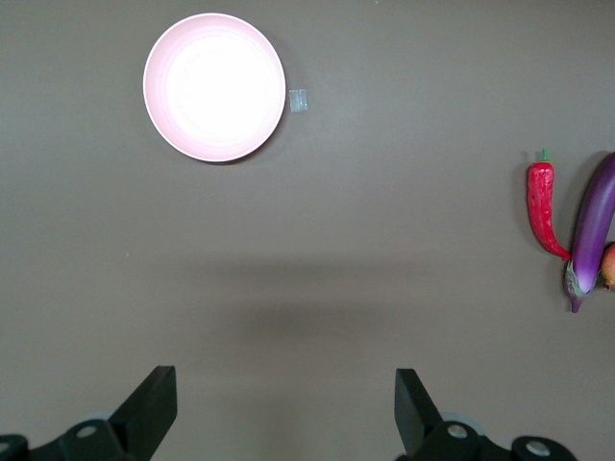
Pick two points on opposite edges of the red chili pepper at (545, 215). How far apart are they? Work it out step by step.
Real size: about 14.0 cm
Edge pixels: (535, 163), (553, 253)
Apparent size = sqrt((553 - 535)^2 + (253 - 163)^2) = 92 px
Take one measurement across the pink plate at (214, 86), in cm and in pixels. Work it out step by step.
Real size: about 19.4 cm
Edge pixels: (143, 87), (284, 87)
Apparent size = 284 - 143 = 141 px
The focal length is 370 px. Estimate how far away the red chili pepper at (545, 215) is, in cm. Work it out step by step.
Distance from the camera = focal length * real size / apparent size = 370 * 14.0 / 92 = 56.3 cm
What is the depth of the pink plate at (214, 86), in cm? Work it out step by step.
Distance from the camera = focal length * real size / apparent size = 370 * 19.4 / 141 = 50.9 cm
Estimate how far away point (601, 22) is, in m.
0.517
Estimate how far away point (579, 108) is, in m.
0.535
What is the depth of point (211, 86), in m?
0.529
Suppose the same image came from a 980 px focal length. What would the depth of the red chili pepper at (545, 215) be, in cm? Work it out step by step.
Distance from the camera = focal length * real size / apparent size = 980 * 14.0 / 92 = 149.1 cm
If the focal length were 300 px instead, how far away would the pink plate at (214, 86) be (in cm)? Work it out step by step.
Distance from the camera = focal length * real size / apparent size = 300 * 19.4 / 141 = 41.3 cm
